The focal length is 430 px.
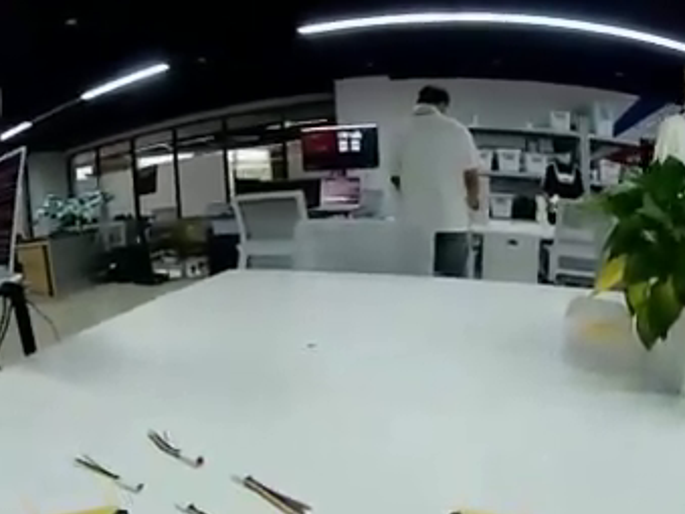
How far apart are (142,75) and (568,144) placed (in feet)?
17.137

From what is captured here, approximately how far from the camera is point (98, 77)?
4.254 m

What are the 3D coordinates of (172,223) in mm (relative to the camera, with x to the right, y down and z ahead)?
(-2135, -474, 5155)

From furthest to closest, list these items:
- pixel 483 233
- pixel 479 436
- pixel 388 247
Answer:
pixel 483 233
pixel 388 247
pixel 479 436

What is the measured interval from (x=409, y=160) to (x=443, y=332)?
2011mm

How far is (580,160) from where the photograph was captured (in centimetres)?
478.3

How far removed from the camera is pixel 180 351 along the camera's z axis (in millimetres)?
663

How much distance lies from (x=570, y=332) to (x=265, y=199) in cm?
202.8

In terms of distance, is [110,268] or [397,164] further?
[110,268]

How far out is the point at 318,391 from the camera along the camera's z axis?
20.66 inches

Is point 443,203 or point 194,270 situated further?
point 194,270

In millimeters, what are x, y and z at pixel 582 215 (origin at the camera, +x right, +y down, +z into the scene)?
(1622, -338, 2558)

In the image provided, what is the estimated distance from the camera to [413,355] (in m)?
0.639

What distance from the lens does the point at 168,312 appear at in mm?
891

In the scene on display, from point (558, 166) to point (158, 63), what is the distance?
4411mm

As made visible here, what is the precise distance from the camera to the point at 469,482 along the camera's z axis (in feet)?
1.105

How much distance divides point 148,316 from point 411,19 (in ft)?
13.206

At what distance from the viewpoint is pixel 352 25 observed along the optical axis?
3.897 metres

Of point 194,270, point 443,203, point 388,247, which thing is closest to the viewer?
point 388,247

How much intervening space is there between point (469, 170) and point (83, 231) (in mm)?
4490

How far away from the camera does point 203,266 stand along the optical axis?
16.322ft

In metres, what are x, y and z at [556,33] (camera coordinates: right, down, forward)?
(2.618, -2.749, 4.160)

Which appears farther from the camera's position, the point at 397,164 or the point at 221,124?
the point at 221,124
